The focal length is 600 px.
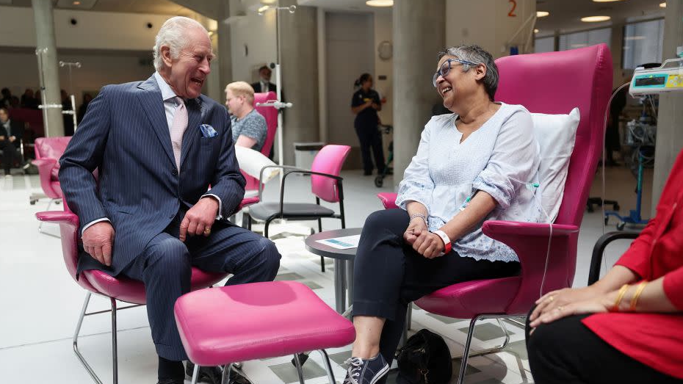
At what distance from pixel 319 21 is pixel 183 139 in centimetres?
873

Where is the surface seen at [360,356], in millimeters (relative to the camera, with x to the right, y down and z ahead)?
(57, 501, 1829)

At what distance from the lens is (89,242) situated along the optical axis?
2.04 metres

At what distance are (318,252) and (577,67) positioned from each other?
119cm

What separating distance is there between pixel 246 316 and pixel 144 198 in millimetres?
862

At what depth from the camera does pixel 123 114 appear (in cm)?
218

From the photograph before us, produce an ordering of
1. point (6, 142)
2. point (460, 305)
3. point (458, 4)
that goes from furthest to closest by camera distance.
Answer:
point (6, 142) → point (458, 4) → point (460, 305)

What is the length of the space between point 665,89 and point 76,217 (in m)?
2.02

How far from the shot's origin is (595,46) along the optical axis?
220 centimetres

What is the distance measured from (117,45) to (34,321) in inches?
570

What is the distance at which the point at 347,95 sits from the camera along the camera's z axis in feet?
36.2

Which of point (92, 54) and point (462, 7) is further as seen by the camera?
point (92, 54)

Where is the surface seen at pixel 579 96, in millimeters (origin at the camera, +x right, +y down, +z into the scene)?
(882, -354, 2225)

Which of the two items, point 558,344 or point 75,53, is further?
point 75,53

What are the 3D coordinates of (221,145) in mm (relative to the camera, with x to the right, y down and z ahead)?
(-482, -189, 2410)

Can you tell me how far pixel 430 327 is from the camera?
283cm

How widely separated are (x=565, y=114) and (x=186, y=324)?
1.54m

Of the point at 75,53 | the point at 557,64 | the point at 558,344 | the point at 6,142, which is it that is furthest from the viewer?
the point at 75,53

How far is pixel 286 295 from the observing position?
170cm

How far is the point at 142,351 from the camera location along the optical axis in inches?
101

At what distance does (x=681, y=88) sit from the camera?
1911 mm

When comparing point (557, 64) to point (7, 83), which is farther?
point (7, 83)

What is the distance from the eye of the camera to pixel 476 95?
2231 mm
